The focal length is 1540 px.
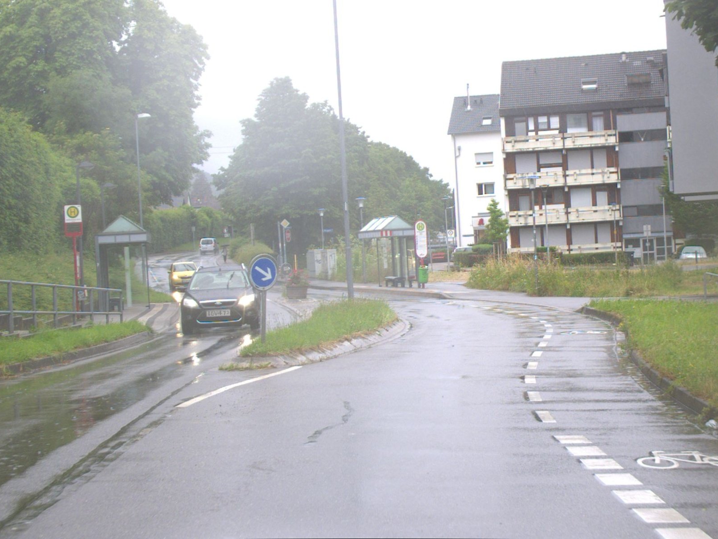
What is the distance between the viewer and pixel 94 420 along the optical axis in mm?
43393

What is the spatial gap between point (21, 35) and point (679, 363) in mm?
60862

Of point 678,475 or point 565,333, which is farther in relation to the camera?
point 565,333

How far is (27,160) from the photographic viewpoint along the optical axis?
4515 cm

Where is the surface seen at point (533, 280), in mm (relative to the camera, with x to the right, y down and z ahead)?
(6478, 425, 57010)

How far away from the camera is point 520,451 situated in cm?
1212

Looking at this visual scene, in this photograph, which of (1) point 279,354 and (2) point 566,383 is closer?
(2) point 566,383

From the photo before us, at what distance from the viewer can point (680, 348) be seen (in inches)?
748

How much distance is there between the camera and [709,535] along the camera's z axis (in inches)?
339

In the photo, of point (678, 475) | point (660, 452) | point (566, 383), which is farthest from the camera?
point (566, 383)

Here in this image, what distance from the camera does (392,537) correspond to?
28.4 feet

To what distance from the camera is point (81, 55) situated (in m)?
74.2

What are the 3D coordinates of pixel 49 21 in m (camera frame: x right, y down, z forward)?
(-15.06, -11.98, 74.85)

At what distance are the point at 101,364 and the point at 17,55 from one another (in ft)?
165

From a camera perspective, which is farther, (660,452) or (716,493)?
(660,452)

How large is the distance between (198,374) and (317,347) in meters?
1.78

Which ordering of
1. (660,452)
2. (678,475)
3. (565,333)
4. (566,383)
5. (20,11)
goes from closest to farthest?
(678,475)
(660,452)
(566,383)
(565,333)
(20,11)

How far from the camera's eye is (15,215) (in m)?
44.6

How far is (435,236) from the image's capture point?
65.3 meters

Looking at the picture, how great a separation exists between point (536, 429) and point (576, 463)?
2213mm

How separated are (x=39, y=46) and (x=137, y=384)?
182ft

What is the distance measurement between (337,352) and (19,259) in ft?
55.2

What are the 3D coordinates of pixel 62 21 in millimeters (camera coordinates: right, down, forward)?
(-14544, -12050, 75368)
